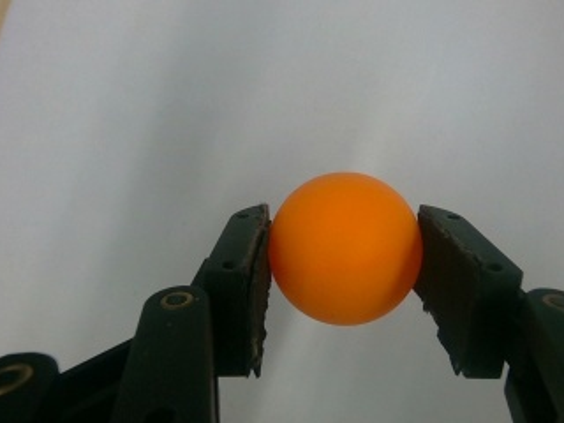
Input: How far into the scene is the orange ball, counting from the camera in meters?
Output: That's 0.078 m.
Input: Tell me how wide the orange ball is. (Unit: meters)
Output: Around 0.034 m across.
